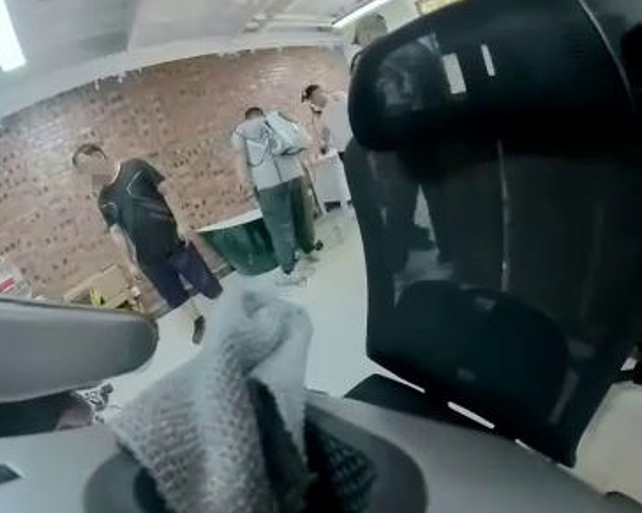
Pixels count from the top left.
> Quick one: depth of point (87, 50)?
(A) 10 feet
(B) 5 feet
B
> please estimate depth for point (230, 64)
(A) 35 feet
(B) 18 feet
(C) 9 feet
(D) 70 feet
C
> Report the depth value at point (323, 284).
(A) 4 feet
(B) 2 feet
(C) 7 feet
C
